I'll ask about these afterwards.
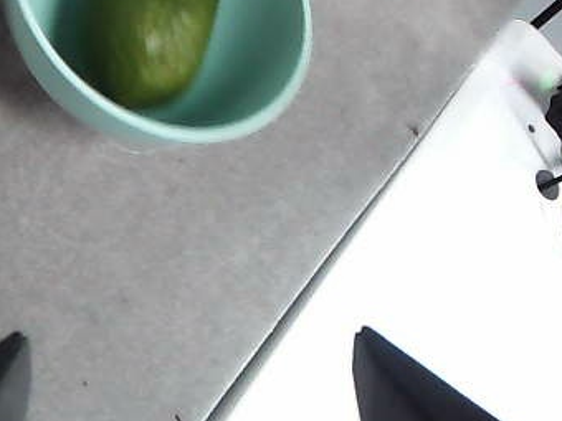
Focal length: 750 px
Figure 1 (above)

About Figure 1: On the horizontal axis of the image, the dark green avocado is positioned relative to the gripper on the left.
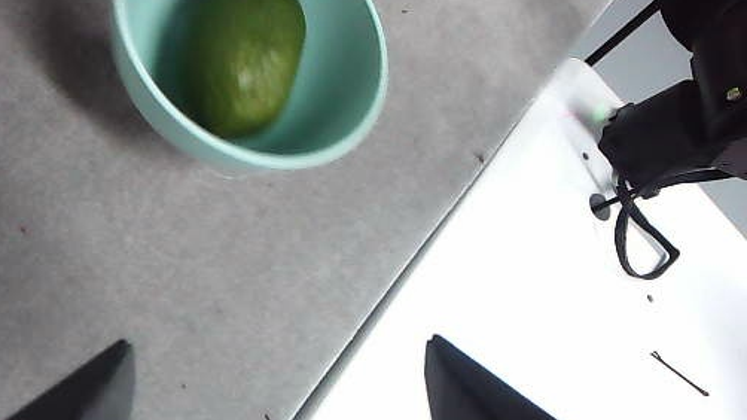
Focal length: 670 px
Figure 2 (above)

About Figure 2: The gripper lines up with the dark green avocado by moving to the left.
